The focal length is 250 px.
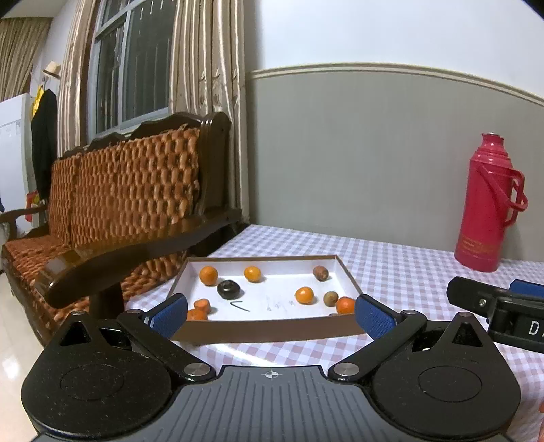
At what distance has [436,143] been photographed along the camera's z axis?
0.60 meters

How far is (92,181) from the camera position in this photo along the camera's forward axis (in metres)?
1.03

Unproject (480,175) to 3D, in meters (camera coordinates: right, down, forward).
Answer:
(0.532, -0.149, 0.472)

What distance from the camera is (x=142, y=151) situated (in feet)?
2.79

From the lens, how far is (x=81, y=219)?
3.496 ft

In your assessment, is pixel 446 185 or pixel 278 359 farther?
pixel 446 185

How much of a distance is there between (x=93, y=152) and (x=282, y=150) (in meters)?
1.00

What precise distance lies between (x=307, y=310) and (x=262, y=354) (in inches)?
5.02

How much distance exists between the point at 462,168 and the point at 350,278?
52.0cm

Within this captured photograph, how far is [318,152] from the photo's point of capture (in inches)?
30.40

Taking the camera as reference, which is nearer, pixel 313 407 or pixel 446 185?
pixel 313 407

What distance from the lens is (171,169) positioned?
787 millimetres

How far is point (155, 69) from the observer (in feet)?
3.54

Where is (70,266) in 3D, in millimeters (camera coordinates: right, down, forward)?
(-345, 55, 334)

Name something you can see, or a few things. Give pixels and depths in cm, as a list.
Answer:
- shallow brown box (269, 330): 34.8 cm
- wooden sofa (128, 217): 88.2 cm
- red thermos (484, 207): 47.8 cm

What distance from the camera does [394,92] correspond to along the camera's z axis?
0.61 m

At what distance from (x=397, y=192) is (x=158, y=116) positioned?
3.813 feet

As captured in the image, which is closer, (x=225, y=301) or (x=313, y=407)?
(x=313, y=407)
